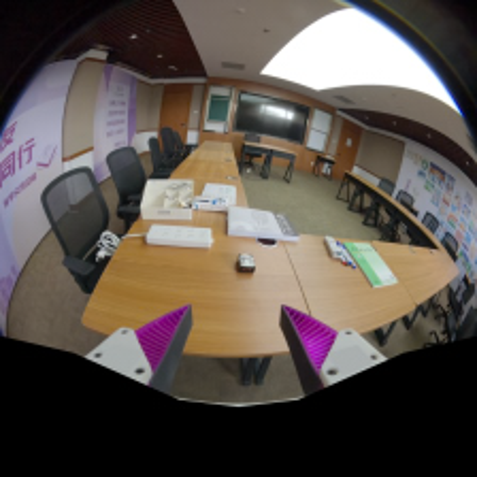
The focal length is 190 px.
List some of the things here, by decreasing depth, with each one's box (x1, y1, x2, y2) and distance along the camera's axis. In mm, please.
1. brown wooden door: [332, 119, 362, 181]; 5672 mm
2. large black television: [234, 92, 309, 143]; 4640 mm
3. black mesh office chair: [243, 132, 262, 168]; 4508 mm
4. green chalkboard: [209, 96, 230, 121]; 4434 mm
5. brown wooden door: [160, 85, 194, 143]; 4147 mm
6. black mesh office chair: [362, 179, 396, 226]; 3327 mm
7. black mesh office chair: [172, 130, 192, 160]; 2255 mm
8. black mesh office chair: [160, 126, 183, 168]; 2248 mm
9. black mesh office chair: [149, 136, 175, 179]; 1759 mm
10. black mesh office chair: [106, 147, 147, 232]; 1229 mm
11. white cardboard box: [141, 179, 194, 219]; 750 mm
12. thick white book: [228, 207, 300, 241]; 743 mm
13. green booklet: [345, 243, 398, 287]; 720 mm
14. thick white book: [145, 224, 213, 247]; 572 mm
15. white coiled cable: [96, 230, 121, 262]; 539 mm

